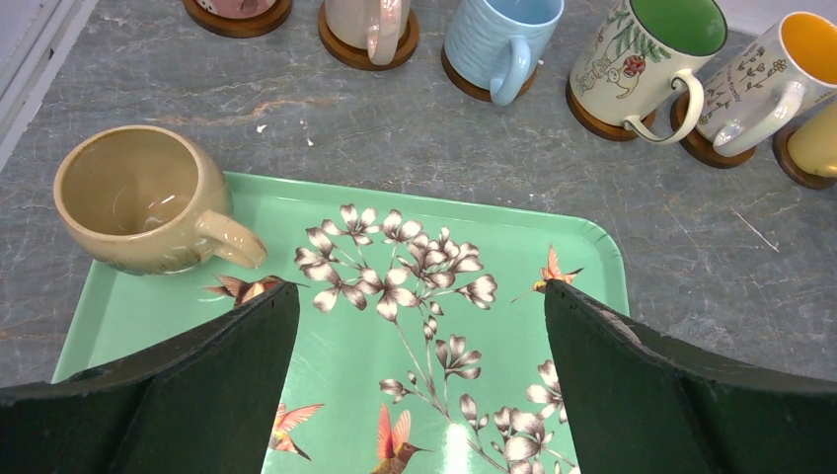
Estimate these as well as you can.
(1) Before grasping the green tray at column 352, row 360, should you move the gripper right? (Y/N)
Solution: N.
(2) Along the gripper's axis, how far is the blue mug at column 500, row 30 ahead of the jaws? Roughly is fine.
Solution: The blue mug at column 500, row 30: 12 inches.
(3) What's the lateral misalignment of the tan cup at column 140, row 193 relative to the jaws? Roughly is fine.
Solution: It comes to 9 inches to the left.
(4) My fingers vs the blue mug at column 500, row 30: how far apart, left to right? Roughly is fine.
Solution: 3 inches to the right.
